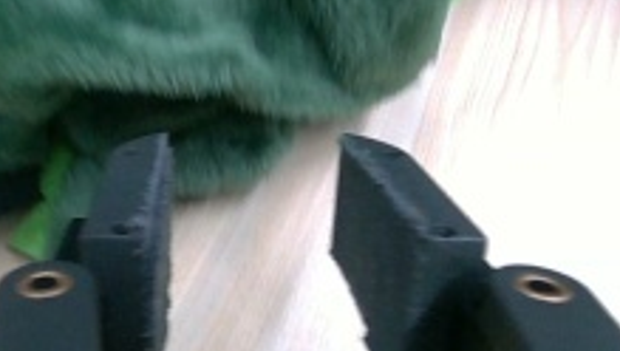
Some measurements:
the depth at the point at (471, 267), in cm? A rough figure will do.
8 centimetres
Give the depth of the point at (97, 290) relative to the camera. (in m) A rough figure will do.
0.07 metres
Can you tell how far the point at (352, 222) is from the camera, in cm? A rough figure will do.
10 centimetres
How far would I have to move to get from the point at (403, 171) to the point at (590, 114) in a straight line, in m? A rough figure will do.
0.13 metres
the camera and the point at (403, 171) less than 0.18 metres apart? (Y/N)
Y
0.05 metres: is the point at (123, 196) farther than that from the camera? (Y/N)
Y
